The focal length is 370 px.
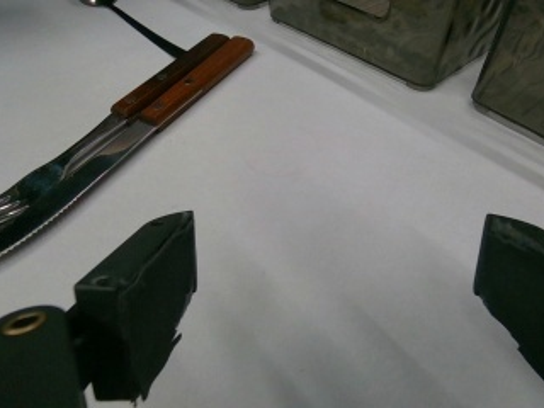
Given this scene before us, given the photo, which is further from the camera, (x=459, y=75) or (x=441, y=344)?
(x=459, y=75)

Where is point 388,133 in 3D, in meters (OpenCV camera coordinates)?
(0.062, -0.038, 0.193)

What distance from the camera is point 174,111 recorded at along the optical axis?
207 millimetres

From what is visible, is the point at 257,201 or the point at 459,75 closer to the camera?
the point at 257,201

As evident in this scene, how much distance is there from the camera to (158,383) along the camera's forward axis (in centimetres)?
12.2

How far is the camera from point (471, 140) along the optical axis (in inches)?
7.29

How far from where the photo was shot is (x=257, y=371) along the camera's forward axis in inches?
4.78

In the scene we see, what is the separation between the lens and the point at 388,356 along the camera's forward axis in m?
0.121

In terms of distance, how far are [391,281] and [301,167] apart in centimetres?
7.1

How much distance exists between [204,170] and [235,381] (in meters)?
0.100

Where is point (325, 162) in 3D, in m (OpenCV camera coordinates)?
(0.027, -0.021, 0.182)

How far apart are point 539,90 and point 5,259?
0.251 m

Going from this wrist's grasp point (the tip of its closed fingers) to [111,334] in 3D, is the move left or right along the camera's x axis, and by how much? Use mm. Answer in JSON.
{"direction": "left", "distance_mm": 43}

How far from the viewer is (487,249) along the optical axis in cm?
8.8

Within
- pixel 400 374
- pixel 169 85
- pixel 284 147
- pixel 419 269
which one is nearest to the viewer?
pixel 400 374

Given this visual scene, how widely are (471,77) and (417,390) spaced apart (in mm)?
192

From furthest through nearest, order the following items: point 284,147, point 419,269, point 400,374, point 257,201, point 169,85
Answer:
1. point 169,85
2. point 284,147
3. point 257,201
4. point 419,269
5. point 400,374

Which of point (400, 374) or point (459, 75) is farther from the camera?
point (459, 75)

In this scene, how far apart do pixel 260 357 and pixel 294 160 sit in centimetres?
9.6

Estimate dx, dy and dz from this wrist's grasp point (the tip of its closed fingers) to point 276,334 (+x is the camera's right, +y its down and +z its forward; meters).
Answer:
(-0.015, 0.037, 0.018)

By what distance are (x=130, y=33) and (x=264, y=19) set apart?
103 mm

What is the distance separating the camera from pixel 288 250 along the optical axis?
0.151 meters

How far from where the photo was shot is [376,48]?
0.223m

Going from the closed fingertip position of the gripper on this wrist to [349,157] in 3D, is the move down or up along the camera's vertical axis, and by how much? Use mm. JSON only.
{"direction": "up", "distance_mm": 32}

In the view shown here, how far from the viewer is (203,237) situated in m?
0.159

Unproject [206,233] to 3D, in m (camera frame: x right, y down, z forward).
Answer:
(-0.027, 0.013, 0.159)

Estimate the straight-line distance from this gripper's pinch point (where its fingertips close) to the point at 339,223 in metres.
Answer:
0.048
